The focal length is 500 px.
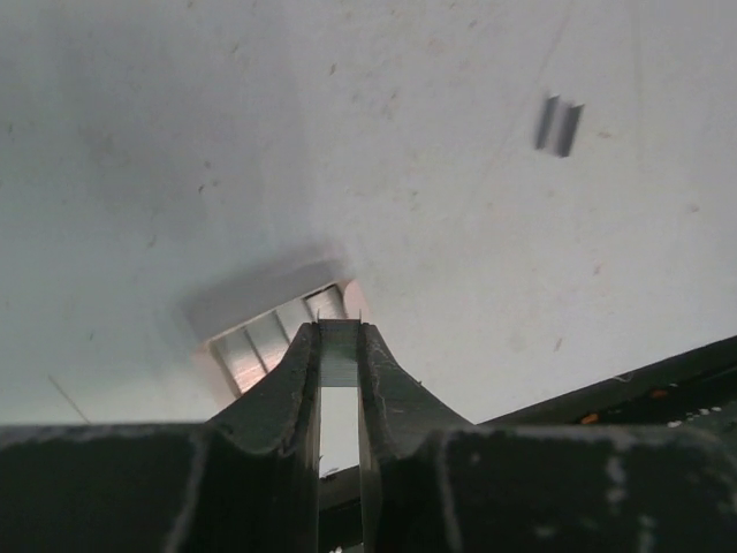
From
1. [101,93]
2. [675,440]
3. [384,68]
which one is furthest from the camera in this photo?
[384,68]

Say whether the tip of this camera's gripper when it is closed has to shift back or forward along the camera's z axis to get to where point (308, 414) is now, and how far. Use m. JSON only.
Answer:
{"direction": "back", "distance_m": 0.063}

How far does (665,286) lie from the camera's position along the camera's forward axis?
9.59 inches

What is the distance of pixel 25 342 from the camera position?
0.544 ft

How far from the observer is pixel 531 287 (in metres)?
0.22

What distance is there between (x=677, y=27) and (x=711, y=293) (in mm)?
127

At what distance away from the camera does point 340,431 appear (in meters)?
0.21

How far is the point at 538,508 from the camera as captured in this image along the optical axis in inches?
1.23

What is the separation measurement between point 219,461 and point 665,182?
0.826 ft

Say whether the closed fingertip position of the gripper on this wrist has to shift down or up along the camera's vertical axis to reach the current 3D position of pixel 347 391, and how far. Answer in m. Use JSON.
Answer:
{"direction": "down", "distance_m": 0.029}

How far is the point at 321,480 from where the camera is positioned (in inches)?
8.25

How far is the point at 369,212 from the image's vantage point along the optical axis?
0.639 ft

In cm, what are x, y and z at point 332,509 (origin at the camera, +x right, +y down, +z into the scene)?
(-1.6, 10.2, 21.5)

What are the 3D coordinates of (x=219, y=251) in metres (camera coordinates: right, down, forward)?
(-0.055, -0.009, 0.180)

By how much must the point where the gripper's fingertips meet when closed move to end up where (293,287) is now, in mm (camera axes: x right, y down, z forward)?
(-21, -14, 42)

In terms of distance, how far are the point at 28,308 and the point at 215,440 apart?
0.16 meters

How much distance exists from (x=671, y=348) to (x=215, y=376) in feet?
0.72

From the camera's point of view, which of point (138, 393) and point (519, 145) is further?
point (519, 145)

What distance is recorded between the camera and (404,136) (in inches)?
7.64

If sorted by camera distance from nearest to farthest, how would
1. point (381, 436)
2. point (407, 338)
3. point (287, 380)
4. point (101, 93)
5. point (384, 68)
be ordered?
point (381, 436)
point (287, 380)
point (101, 93)
point (384, 68)
point (407, 338)

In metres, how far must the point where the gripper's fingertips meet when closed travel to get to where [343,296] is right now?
0.05

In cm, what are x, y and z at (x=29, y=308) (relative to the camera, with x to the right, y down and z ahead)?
(-11.8, 1.1, 16.5)

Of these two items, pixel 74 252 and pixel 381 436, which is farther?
pixel 74 252

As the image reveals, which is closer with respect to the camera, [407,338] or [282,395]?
[282,395]

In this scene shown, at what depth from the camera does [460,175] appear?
0.20m

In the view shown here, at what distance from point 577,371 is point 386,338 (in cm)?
9.8

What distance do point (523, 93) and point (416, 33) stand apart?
51 millimetres
